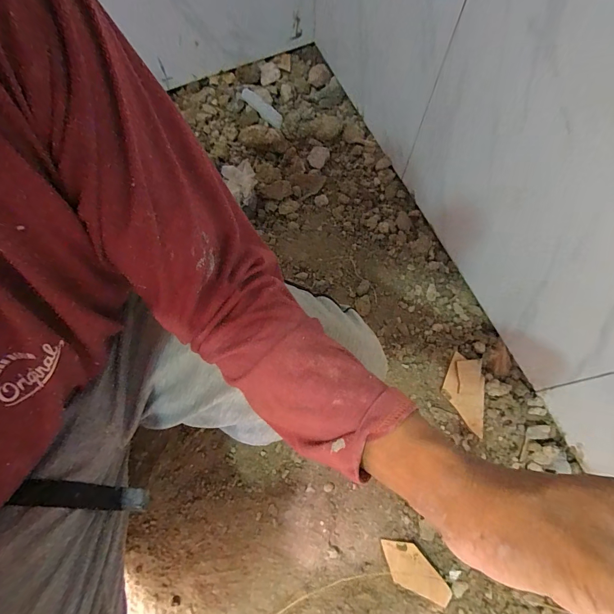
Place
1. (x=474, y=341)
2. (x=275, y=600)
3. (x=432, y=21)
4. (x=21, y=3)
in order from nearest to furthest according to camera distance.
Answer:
(x=21, y=3)
(x=275, y=600)
(x=474, y=341)
(x=432, y=21)

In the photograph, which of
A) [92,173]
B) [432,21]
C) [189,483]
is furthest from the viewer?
[432,21]

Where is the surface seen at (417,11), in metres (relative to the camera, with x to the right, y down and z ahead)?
(0.252, -0.677, 0.821)

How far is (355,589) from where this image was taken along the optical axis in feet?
1.762

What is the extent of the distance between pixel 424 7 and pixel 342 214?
1.658 feet

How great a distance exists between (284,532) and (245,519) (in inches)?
2.52

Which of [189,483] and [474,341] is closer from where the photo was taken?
[189,483]

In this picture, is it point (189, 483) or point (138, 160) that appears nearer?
point (138, 160)

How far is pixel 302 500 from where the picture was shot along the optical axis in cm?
57.0

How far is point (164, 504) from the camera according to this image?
0.584 meters

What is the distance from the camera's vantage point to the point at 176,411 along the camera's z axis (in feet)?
1.326

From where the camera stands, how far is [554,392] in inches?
22.95

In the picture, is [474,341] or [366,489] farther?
[474,341]

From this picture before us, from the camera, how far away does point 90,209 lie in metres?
0.205

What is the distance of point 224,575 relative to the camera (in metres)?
0.534

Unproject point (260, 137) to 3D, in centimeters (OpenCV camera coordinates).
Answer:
(-11.2, -41.0, 86.9)

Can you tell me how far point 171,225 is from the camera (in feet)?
0.747

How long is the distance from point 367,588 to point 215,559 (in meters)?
0.231

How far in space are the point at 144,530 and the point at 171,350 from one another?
14.87 inches

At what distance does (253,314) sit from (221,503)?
43.9 cm

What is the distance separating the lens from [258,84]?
0.950 meters

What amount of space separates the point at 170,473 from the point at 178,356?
332 millimetres

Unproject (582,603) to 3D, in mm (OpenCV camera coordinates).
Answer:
(123, 132, 160)
